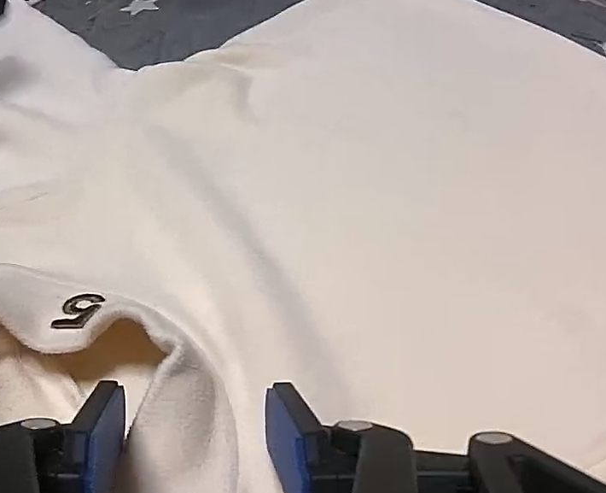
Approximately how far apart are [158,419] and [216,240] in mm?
89

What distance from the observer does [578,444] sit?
170 mm

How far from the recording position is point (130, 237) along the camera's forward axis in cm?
22.9

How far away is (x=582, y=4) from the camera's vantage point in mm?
382

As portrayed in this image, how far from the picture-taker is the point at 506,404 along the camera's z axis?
18.0 cm

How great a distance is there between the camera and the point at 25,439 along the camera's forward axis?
0.272 ft

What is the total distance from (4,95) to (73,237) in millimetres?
95

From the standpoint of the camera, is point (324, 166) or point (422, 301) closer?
point (422, 301)

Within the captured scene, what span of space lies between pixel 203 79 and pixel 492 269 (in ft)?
0.55

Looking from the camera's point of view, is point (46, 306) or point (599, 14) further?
point (599, 14)

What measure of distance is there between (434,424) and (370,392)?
0.071 feet

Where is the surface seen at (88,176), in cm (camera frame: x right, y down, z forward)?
(-8.9, -3.0, 25.3)

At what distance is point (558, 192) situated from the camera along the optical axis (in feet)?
0.80

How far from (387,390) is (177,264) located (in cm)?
8.6

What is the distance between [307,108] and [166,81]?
0.07m

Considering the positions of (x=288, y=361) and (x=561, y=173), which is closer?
(x=288, y=361)

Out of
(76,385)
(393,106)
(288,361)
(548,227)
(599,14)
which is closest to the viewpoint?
(76,385)

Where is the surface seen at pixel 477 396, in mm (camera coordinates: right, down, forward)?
(54, 44, 183)

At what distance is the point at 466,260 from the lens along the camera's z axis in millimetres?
218

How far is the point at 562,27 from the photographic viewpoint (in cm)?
35.5

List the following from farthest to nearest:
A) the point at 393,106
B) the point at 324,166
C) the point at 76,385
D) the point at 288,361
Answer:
the point at 393,106 > the point at 324,166 > the point at 288,361 > the point at 76,385

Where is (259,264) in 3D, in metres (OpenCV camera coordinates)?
(-0.015, 0.006, 0.219)

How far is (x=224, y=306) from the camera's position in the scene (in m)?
0.21
